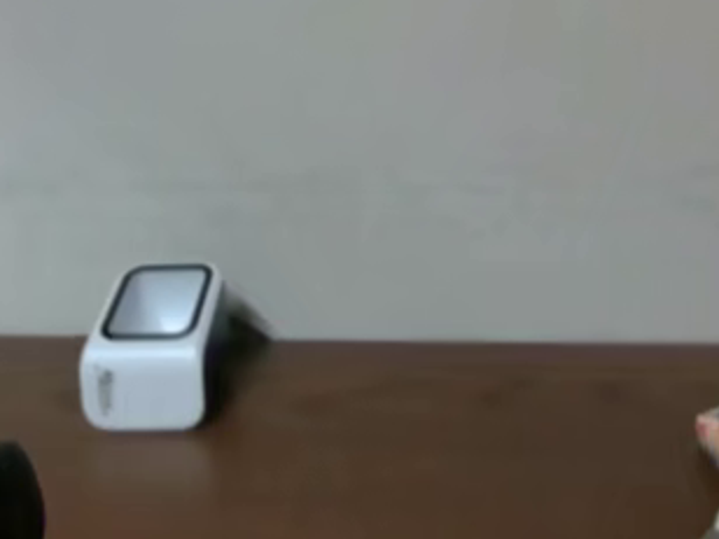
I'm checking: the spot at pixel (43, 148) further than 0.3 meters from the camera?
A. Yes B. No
A. Yes
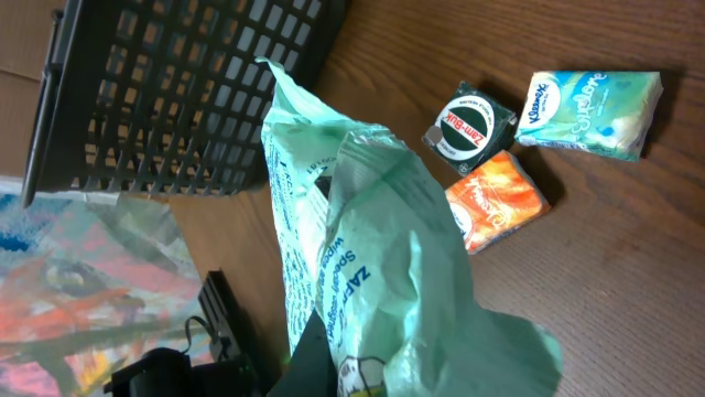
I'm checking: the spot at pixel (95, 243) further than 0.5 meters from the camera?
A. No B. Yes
B. Yes
